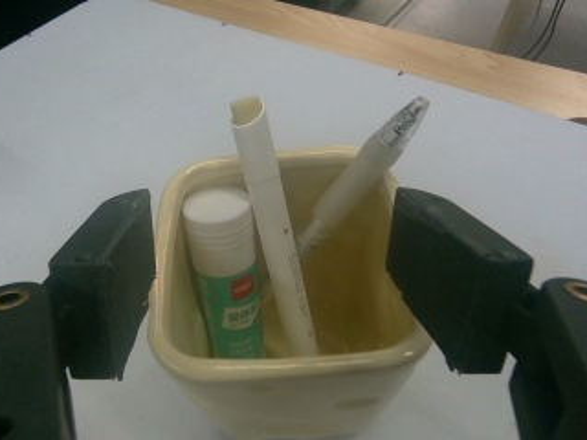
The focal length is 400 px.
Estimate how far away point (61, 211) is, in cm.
29.1
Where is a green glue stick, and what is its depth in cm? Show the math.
Position in the image: (215, 209)
Endpoints: (196, 277), (256, 270)
Size in the image = sqrt((256 - 196)^2 + (277 - 270)^2) = 60 px
Actual size: about 2.3 cm
Depth = focal length * actual size / size in the image = 400 * 2.3 / 60 = 15.3 cm
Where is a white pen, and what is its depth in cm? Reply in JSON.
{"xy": [380, 151], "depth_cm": 12.7}
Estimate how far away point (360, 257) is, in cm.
16.5
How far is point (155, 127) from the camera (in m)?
0.339
